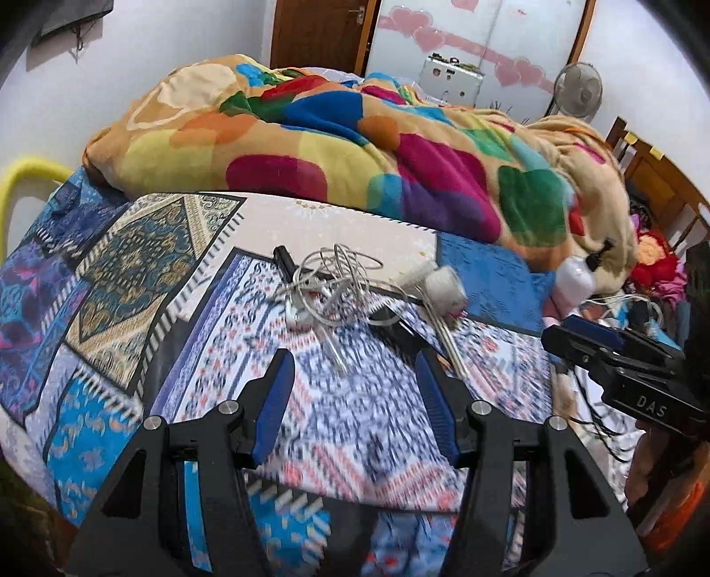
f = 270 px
distance camera the point at (540, 369)
20.9 centimeters.

Could you check if the point at (475, 132) is closer to the camera than 20 centimeters?
No.

Depth estimate for the point at (530, 399), please.
19.0 centimeters.

